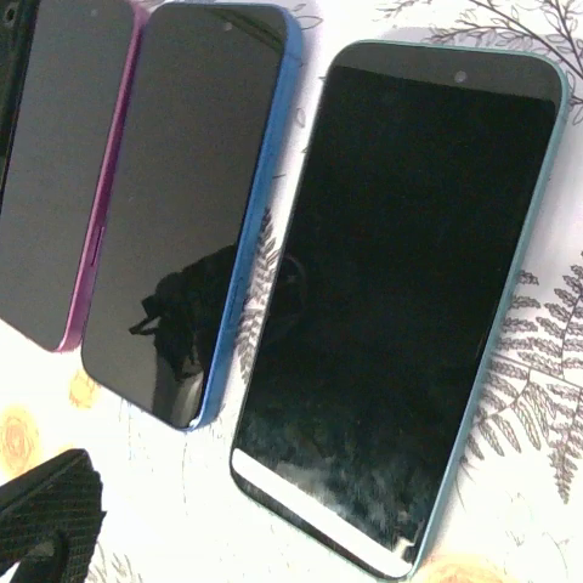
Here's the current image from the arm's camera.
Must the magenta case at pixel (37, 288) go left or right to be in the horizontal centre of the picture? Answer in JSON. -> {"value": "right"}
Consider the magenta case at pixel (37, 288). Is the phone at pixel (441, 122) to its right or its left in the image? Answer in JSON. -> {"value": "right"}
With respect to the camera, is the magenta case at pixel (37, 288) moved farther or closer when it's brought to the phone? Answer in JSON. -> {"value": "closer"}
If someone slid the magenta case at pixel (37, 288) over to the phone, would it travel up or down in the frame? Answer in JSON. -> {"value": "up"}
